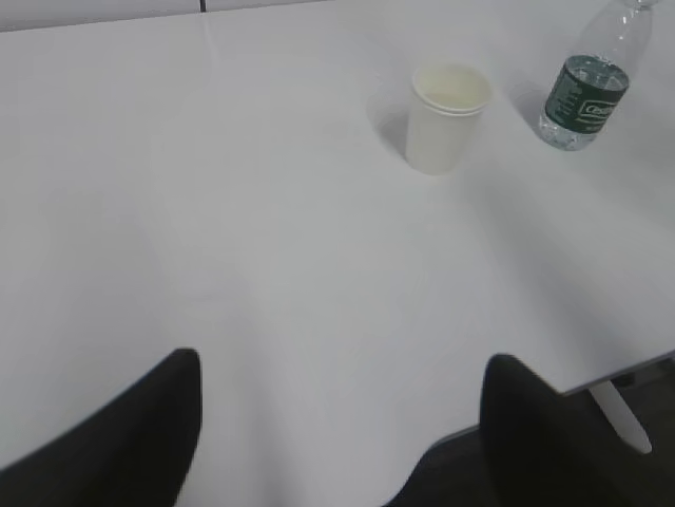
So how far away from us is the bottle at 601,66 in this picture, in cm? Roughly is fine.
45 cm.

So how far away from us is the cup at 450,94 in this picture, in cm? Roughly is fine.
45 cm.

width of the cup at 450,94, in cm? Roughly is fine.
6 cm.

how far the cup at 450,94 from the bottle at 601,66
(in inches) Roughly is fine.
5 in.

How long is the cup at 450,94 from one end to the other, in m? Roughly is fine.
0.10 m.

